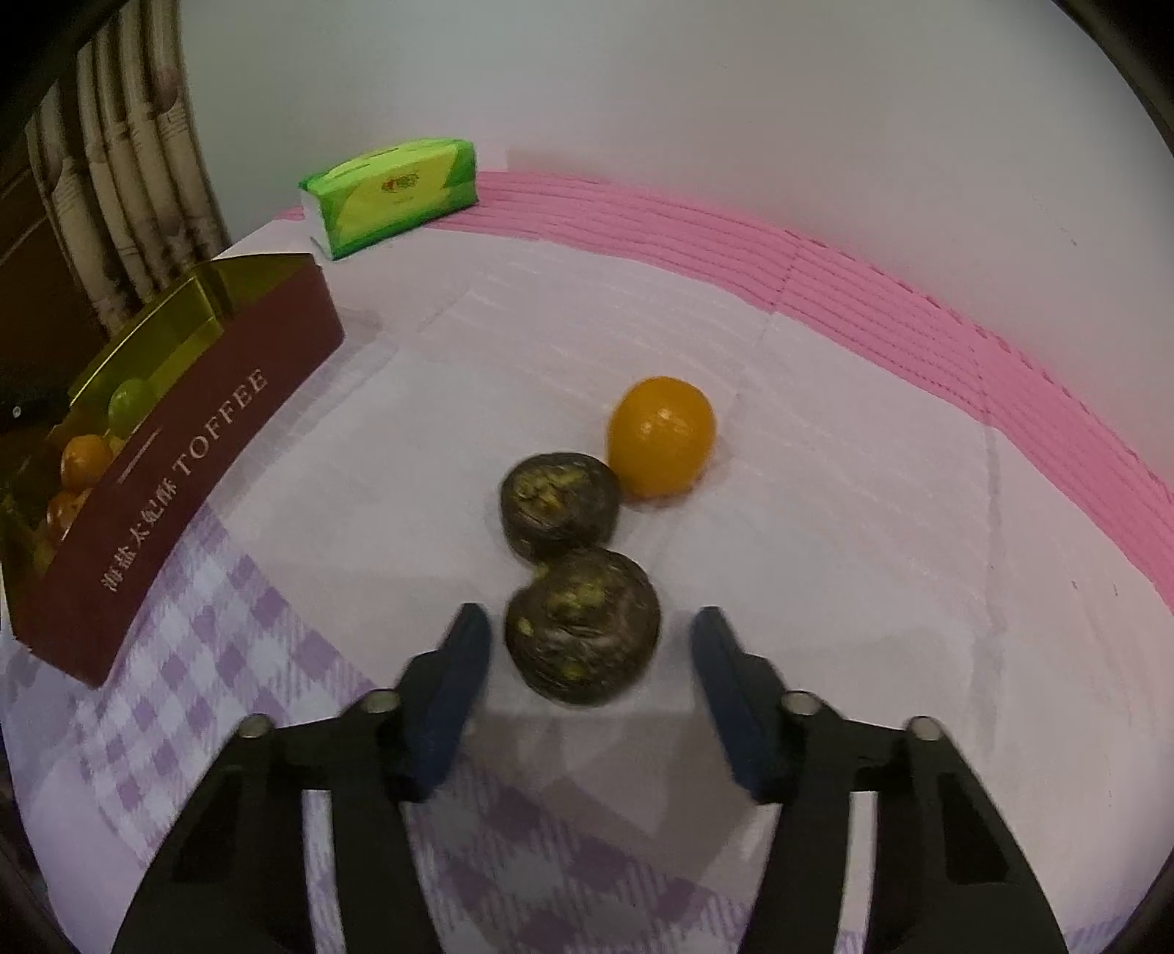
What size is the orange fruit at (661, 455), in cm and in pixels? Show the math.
Physical span: about 3.9 cm
Edge pixels: (661, 376), (661, 500)
Span in pixels = 500 - 376 = 124 px
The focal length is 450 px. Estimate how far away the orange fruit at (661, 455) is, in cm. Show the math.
Depth = focal length * physical span / span in pixels = 450 * 3.9 / 124 = 14.2 cm
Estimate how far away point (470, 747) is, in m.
0.106
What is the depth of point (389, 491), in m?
0.152
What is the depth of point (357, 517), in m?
0.146
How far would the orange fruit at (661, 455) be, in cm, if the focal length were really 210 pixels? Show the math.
Depth = focal length * physical span / span in pixels = 210 * 3.9 / 124 = 6.6 cm
